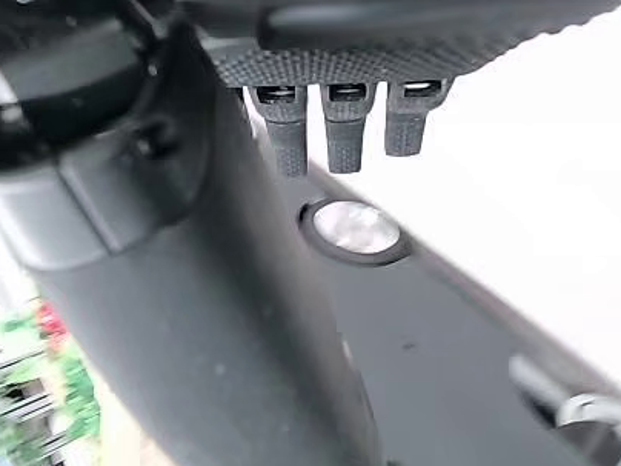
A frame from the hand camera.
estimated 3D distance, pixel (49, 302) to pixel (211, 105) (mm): 36
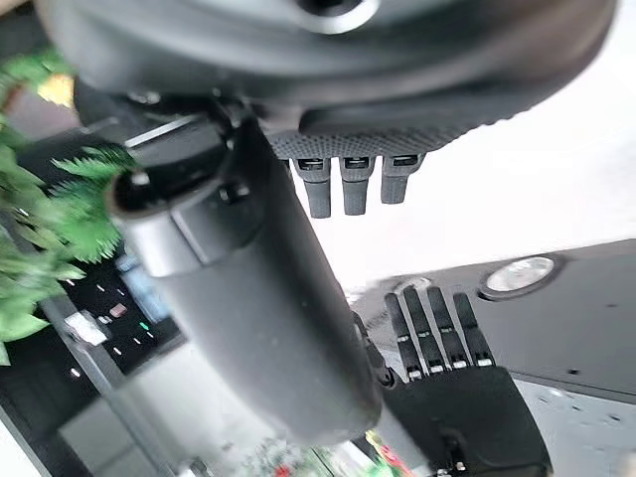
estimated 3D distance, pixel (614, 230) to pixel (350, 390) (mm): 712
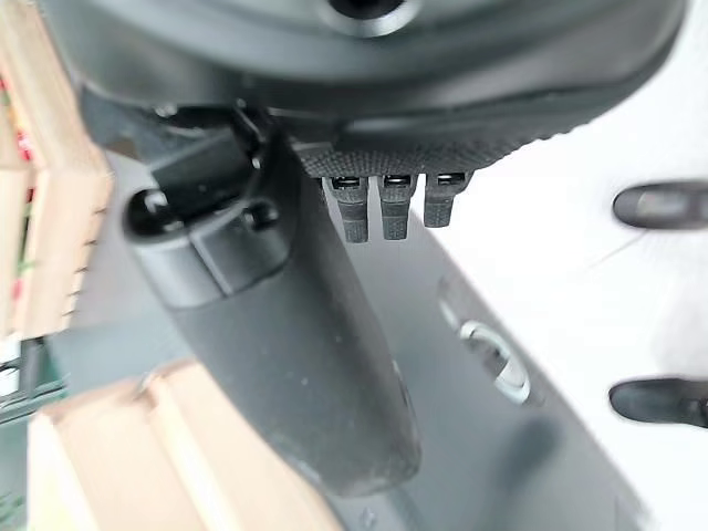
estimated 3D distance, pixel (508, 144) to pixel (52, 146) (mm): 556
